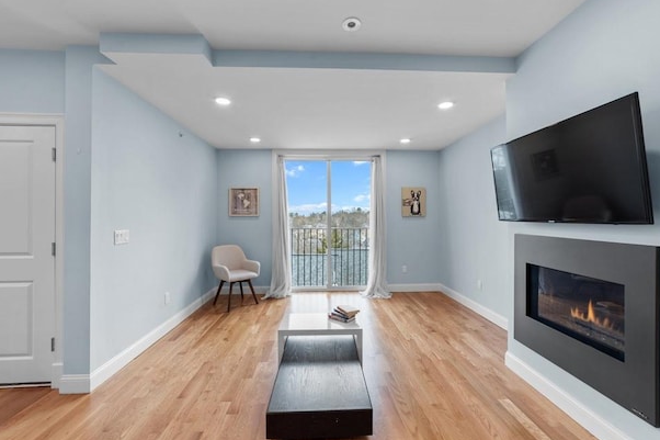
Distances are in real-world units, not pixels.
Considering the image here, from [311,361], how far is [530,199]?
1.93m

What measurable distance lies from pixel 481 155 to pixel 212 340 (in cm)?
384

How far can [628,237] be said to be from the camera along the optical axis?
1611 mm

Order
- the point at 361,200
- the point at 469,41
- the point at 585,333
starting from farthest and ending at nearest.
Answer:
the point at 361,200, the point at 469,41, the point at 585,333

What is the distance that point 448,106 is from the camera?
3182 millimetres

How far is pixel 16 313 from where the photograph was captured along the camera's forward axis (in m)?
2.35

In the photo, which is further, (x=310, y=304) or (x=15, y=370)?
(x=310, y=304)

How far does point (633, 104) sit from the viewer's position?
140 centimetres

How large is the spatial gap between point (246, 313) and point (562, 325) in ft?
11.3

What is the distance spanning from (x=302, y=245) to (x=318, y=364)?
3378 mm

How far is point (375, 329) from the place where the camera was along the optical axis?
351cm

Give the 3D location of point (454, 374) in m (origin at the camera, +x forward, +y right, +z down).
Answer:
(2.48, 1.00, 1.25)

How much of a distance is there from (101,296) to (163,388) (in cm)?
86

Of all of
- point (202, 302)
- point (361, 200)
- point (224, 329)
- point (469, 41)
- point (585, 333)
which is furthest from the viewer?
point (361, 200)

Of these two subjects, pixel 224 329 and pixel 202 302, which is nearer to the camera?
pixel 224 329

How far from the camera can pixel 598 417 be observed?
1.76m

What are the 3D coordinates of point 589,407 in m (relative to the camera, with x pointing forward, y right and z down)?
(1.83, 1.55, 1.12)

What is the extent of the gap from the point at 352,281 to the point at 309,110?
10.4 feet

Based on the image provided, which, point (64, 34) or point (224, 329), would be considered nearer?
point (64, 34)

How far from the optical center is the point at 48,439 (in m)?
1.80

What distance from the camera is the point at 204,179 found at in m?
4.62

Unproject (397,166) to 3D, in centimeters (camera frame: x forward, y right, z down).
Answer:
(527, 115, -91)

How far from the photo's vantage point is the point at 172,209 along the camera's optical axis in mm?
3602
